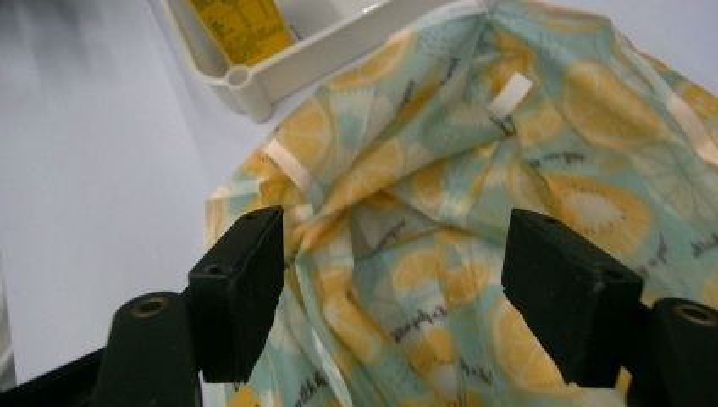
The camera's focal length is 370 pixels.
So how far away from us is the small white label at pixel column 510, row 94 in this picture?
7.2 inches

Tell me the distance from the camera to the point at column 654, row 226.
6.1 inches

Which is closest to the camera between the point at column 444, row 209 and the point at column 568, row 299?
The point at column 568, row 299

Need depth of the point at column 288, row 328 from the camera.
5.6 inches

